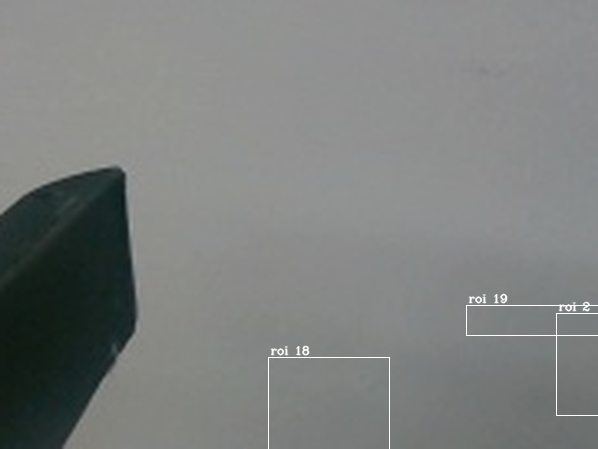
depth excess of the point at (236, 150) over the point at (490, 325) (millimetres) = 48
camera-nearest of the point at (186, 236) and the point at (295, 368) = point at (295, 368)
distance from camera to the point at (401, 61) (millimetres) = 239
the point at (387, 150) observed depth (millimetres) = 220
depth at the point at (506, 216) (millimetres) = 199
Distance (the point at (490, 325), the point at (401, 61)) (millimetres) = 100
